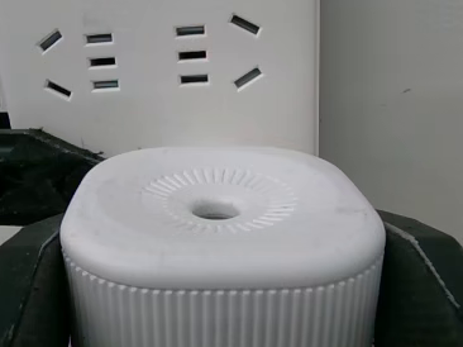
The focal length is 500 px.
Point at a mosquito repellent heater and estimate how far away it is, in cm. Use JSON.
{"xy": [223, 290], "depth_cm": 7.0}
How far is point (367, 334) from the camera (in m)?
0.08
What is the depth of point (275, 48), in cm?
11.7
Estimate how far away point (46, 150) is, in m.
0.12
